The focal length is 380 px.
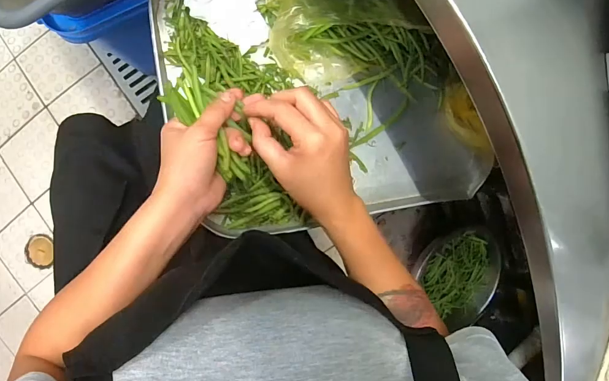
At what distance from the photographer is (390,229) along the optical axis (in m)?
1.21

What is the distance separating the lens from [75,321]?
0.26 m

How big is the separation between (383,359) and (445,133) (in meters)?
0.41

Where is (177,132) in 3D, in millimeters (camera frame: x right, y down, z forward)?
(-107, -53, 313)

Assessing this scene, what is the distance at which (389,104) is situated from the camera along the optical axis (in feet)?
1.68

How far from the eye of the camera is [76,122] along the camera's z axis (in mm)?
512

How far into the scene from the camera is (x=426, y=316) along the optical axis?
0.38 m

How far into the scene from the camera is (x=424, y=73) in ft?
1.69

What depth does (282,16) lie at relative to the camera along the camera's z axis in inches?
16.25

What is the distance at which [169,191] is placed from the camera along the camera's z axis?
0.29 metres

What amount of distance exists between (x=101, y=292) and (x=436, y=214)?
1029 mm

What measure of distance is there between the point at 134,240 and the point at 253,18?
1.006 ft

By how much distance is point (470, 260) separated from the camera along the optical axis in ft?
3.31

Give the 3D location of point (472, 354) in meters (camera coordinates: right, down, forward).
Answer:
(0.151, 0.128, 0.279)

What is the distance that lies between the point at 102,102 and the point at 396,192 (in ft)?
2.76

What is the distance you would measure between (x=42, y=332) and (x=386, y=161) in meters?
0.46

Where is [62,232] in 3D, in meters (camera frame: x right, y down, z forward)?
(-0.338, 0.049, 0.451)

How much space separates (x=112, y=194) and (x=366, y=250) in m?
0.33
